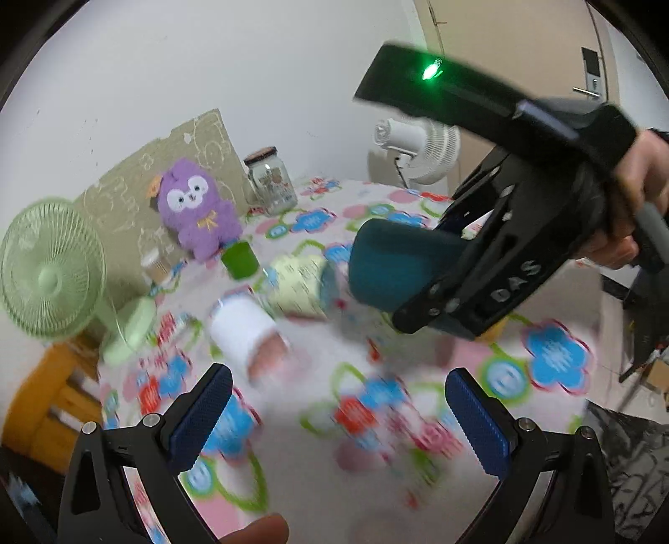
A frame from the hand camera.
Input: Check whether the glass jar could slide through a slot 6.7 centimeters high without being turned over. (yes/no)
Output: No
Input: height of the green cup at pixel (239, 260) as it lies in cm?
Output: 4.4 centimeters
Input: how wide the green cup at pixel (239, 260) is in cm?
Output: 4.9 centimeters
